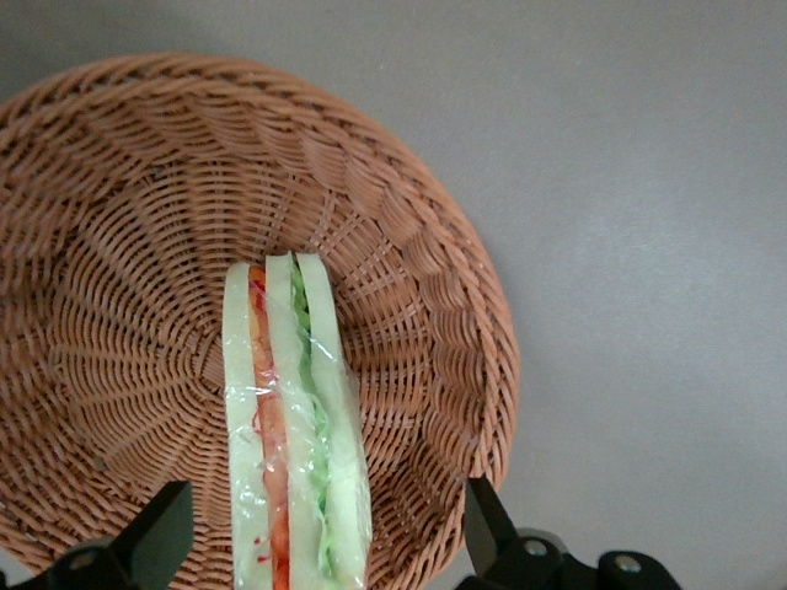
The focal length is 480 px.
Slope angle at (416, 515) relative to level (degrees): 64
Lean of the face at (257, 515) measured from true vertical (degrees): 45
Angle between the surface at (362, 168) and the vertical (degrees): 30
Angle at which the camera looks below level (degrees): 76
